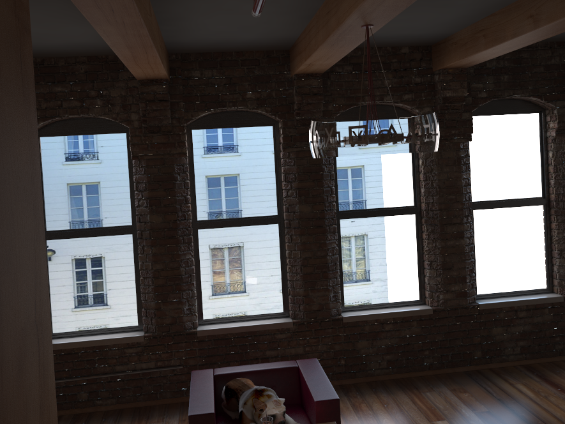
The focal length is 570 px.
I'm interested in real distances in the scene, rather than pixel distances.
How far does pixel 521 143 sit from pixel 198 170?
11.5 feet

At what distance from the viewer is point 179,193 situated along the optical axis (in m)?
5.53

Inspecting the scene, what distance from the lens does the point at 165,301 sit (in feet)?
18.3

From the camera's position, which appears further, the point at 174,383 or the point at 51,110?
the point at 174,383

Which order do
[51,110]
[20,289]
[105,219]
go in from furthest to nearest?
[105,219] > [51,110] > [20,289]

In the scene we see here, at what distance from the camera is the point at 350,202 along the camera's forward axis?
594 cm

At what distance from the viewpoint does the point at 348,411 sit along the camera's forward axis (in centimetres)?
526

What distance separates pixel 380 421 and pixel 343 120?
3.01 metres

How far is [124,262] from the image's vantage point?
5662 mm

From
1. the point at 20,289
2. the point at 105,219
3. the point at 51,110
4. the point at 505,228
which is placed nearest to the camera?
the point at 20,289

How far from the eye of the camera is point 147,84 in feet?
17.0

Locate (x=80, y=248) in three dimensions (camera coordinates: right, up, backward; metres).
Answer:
(-1.98, -0.36, -5.59)

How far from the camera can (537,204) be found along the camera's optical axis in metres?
6.19

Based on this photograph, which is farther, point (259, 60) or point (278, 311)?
point (278, 311)

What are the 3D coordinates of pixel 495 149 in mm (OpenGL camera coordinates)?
(2303, 682, -6103)

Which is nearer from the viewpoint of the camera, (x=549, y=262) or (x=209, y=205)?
(x=209, y=205)

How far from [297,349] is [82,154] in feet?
9.49

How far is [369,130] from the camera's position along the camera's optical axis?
3159mm

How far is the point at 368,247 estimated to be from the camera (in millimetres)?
5981

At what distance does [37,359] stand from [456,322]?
5580mm

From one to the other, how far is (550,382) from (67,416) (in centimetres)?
466

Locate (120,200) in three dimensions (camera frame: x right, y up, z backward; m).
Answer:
(-1.61, 0.12, -5.63)

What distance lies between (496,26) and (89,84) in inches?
143
